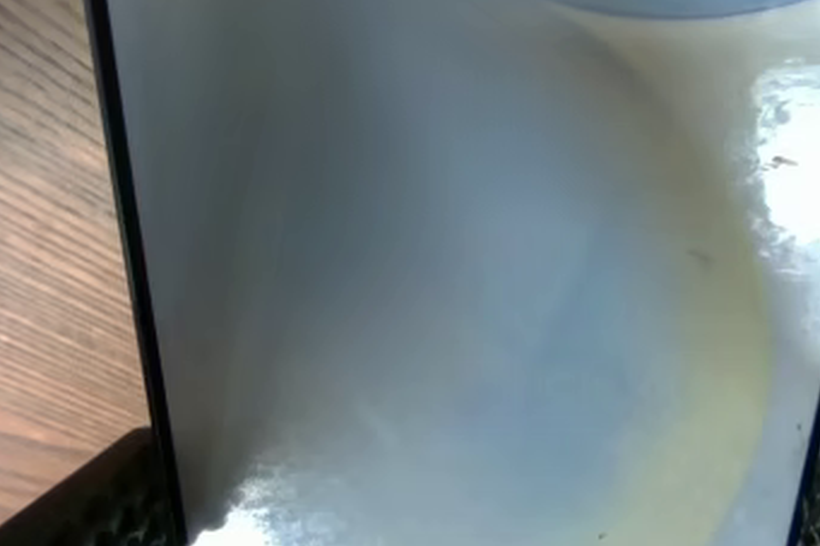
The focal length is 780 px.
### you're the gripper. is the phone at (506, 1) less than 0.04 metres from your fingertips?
no

